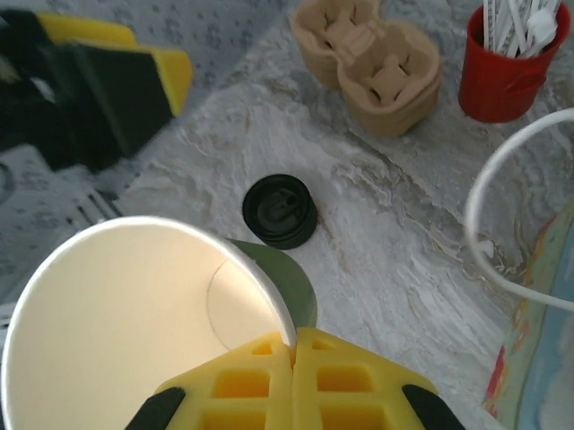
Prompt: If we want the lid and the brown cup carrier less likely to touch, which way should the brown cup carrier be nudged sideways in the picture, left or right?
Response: right

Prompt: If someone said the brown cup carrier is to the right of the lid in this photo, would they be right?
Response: yes

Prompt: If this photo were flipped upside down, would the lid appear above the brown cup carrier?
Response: yes

